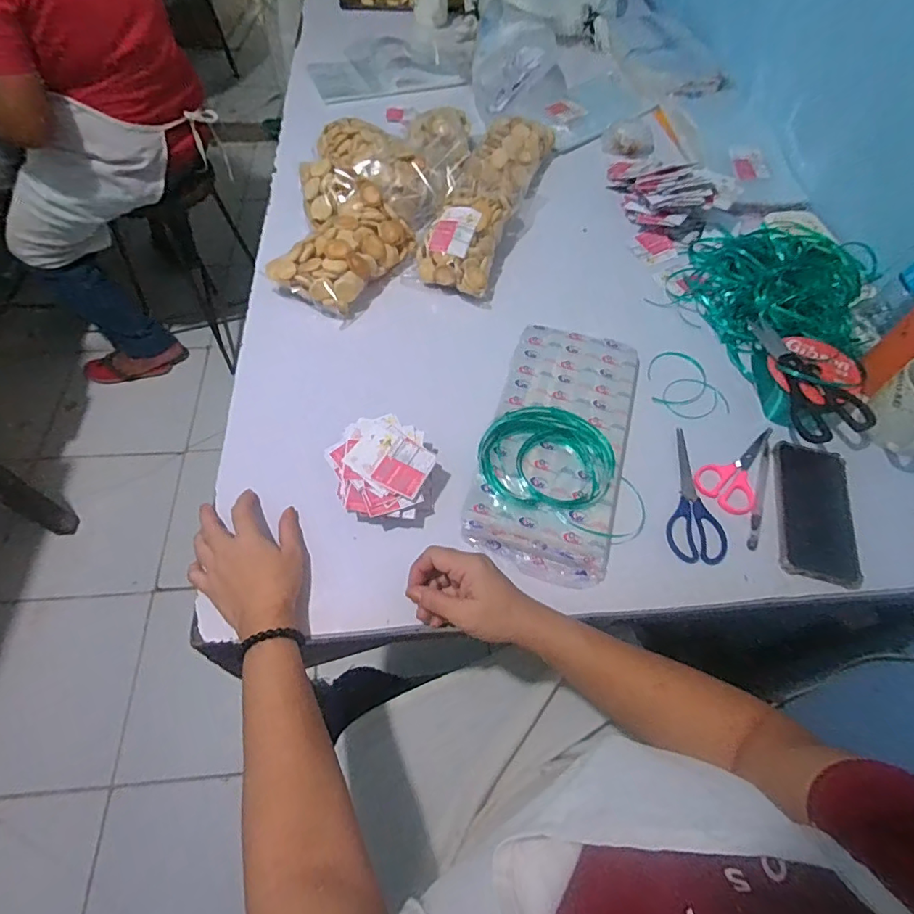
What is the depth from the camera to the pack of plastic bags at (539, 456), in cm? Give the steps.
Edges: (581, 334), (530, 575)
Physical size across the line of sight ≈ 29.8 cm
Apparent size = √((581 - 530)² + (575 - 334)²) = 246 px
Focal length ≈ 510 px
Distance from the camera = focal length × physical size / apparent size = 510 × 29.8 / 246 = 61.8 cm
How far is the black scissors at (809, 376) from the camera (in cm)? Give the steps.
Edges: (751, 325), (874, 425)
Physical size across the line of sight ≈ 19.8 cm
Apparent size = √((874 - 751)² + (425 - 325)²) = 159 px
Distance from the camera = focal length × physical size / apparent size = 510 × 19.8 / 159 = 63.5 cm
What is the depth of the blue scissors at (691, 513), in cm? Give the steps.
Edges: (675, 432), (726, 554)
Physical size across the line of sight ≈ 15.2 cm
Apparent size = √((726 - 675)² + (554 - 432)²) = 132 px
Distance from the camera = focal length × physical size / apparent size = 510 × 15.2 / 132 = 58.7 cm
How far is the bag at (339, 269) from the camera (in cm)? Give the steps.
Edges: (304, 301), (393, 216)
Physical size across the line of sight ≈ 17.8 cm
Apparent size = √((393 - 304)² + (301 - 216)²) = 123 px
Distance from the camera = focal length × physical size / apparent size = 510 × 17.8 / 123 = 73.8 cm
